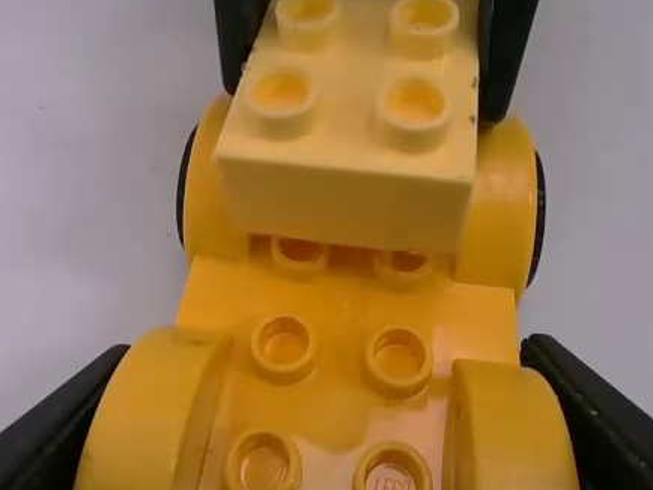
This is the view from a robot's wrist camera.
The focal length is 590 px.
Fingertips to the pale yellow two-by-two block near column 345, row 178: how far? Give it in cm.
Approximately 3.8 centimeters.

